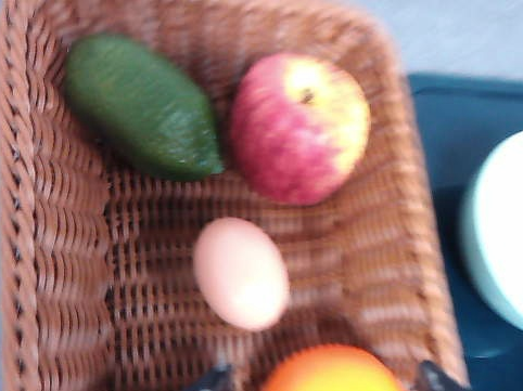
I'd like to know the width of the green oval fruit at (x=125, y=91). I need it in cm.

4.8 centimetres

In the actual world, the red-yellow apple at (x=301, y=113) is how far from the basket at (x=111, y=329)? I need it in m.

0.143 metres

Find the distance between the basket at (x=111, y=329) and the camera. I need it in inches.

9.8 inches

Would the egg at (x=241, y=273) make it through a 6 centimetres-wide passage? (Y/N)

Y

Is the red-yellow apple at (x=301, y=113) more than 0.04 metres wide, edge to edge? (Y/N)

Y

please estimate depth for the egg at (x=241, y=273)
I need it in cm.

23.6 centimetres

